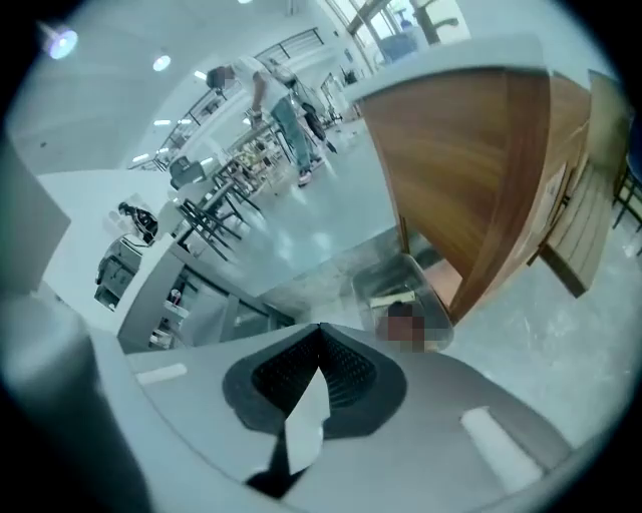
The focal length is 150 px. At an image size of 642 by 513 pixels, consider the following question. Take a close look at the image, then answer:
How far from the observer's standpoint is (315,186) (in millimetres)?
1290

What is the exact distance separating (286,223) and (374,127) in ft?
2.90

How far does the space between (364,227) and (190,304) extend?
1679mm

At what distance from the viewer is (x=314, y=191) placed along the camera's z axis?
3.988ft

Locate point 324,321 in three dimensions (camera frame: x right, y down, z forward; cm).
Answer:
(1.8, 41.1, 79.2)

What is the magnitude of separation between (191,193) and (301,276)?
5.471 ft

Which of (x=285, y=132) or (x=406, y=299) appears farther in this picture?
(x=285, y=132)

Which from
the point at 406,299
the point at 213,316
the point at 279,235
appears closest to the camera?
the point at 213,316

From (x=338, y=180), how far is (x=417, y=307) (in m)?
1.02

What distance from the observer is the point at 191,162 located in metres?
1.45

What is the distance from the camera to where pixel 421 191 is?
286mm

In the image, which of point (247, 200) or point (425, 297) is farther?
point (247, 200)

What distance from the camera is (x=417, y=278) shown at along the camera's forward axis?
0.58 m

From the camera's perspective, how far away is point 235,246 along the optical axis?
53.21 inches

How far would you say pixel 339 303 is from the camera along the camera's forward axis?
0.82 m

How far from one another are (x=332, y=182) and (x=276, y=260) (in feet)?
2.52

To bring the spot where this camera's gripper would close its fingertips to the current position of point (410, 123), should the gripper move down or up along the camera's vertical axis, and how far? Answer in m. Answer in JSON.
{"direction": "up", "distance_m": 0.261}

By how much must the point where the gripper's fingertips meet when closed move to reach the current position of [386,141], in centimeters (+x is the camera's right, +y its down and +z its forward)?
(15.8, -29.9, 18.4)

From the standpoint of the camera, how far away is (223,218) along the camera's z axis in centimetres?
212.3

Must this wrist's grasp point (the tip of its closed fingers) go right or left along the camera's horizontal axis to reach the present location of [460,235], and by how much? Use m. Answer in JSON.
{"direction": "right", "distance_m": 0.276}

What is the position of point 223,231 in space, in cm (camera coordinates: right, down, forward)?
(-145.4, -23.7, 200.0)

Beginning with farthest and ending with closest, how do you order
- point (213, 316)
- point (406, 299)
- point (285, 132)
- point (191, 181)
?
point (191, 181) → point (285, 132) → point (406, 299) → point (213, 316)

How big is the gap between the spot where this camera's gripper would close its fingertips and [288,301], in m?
0.74

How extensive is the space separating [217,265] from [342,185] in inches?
54.45

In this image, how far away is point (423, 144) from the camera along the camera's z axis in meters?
0.19

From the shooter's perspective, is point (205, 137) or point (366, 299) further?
point (205, 137)

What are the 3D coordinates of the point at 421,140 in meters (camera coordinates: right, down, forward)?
(0.168, -0.179, 0.192)
